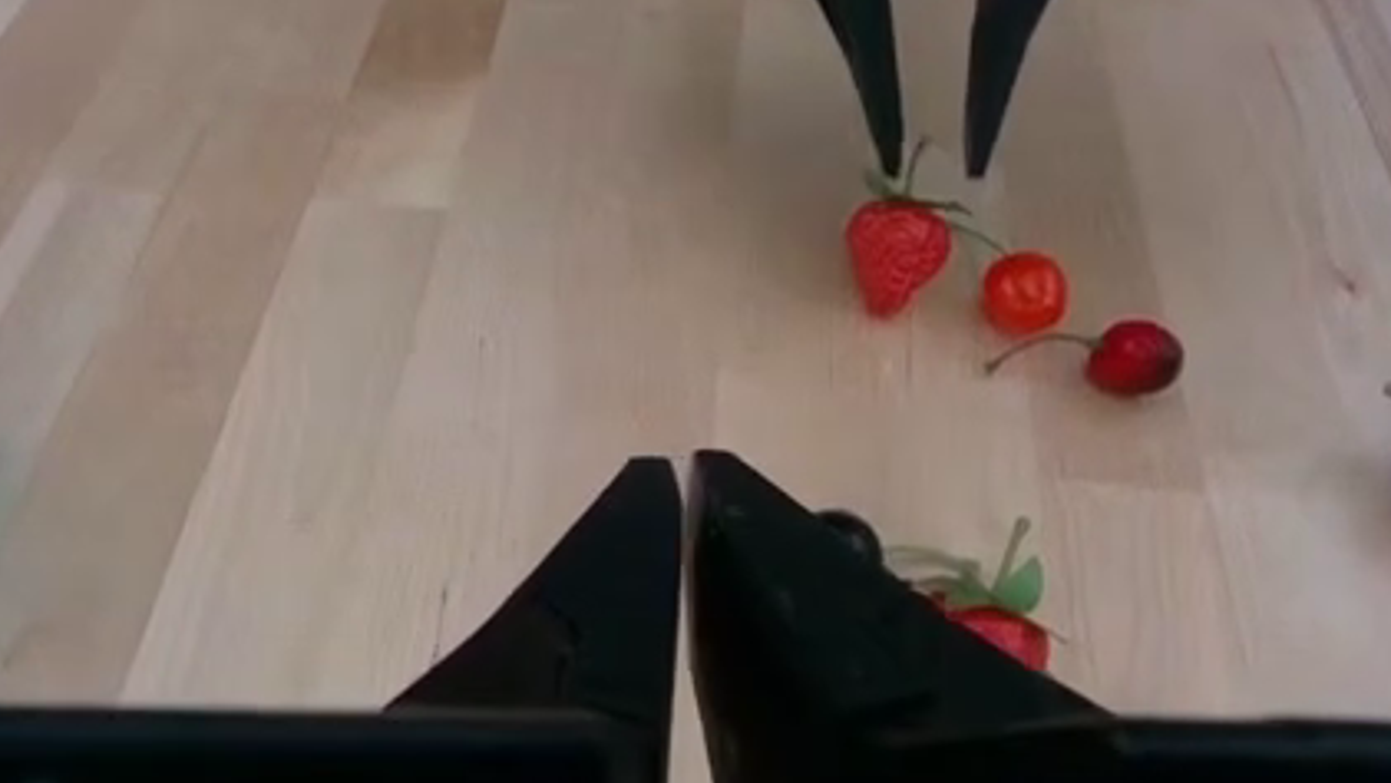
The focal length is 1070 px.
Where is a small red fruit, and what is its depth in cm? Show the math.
Position in the image: (1025, 282)
Opposite edges: (982, 294), (1065, 294)
Size in pixels = 1065 − 982 = 83 px
Actual size ≈ 2.5 cm
Distance from the camera = focal length × actual size / size in pixels = 1070 × 2.5 / 83 = 32.2 cm
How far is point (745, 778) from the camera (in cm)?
8.1
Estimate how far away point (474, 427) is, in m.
0.314
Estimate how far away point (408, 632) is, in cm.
27.7
